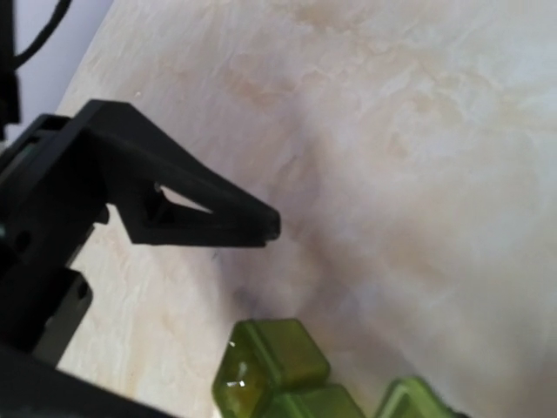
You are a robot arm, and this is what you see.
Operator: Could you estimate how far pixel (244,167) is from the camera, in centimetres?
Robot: 22.1
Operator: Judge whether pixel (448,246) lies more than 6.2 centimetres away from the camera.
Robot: Yes
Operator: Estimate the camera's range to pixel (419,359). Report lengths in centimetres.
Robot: 12.5
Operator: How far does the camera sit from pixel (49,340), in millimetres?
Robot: 152
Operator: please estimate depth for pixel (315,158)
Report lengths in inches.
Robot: 7.3
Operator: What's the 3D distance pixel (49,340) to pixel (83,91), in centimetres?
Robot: 47.7
